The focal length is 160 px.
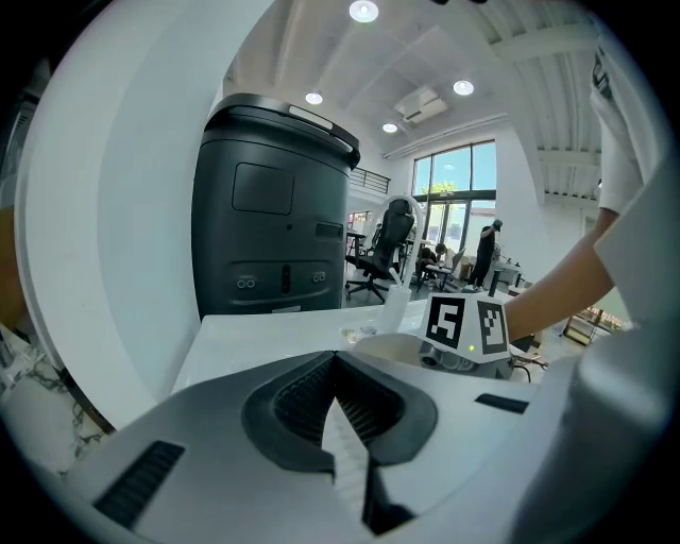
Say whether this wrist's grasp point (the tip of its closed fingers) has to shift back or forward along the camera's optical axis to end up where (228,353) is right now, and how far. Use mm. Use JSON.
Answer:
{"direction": "forward", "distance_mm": 124}

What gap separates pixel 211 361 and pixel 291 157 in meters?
0.495

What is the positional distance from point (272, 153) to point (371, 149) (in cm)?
683.4

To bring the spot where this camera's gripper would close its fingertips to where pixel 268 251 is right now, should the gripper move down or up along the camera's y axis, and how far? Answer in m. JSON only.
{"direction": "up", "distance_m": 0.109}

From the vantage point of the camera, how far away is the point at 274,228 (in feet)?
1.327

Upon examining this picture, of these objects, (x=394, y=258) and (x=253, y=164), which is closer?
(x=253, y=164)

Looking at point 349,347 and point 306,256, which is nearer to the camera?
point 349,347

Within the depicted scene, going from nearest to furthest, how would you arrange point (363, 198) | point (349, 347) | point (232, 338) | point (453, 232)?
point (232, 338) → point (349, 347) → point (453, 232) → point (363, 198)

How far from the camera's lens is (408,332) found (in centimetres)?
39.3

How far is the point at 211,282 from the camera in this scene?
1.150 feet

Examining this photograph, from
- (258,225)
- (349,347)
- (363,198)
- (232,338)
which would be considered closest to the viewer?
(232,338)

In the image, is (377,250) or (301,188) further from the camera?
(377,250)

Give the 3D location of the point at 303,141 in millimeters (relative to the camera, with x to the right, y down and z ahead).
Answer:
(-89, -365, 371)

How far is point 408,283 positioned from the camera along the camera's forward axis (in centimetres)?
37.2

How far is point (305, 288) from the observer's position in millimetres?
510

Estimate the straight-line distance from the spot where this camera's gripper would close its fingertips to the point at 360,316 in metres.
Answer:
0.325

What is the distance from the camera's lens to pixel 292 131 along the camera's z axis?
1.128ft

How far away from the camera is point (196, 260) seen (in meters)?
0.325

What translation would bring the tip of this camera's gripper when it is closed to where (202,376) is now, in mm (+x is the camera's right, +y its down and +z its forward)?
(-211, 107, 66)

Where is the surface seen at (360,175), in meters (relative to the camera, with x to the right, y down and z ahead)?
(0.993, -3.776, 5.695)

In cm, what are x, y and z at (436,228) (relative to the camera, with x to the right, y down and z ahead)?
(343.6, -146.8, 484.6)

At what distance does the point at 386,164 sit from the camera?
5874mm

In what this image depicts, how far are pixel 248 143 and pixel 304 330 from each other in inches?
18.44

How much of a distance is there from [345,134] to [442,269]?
2.302m

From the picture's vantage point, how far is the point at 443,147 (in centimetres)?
391.0

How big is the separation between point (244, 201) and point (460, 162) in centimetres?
632.8

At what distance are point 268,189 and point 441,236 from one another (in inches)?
226.36
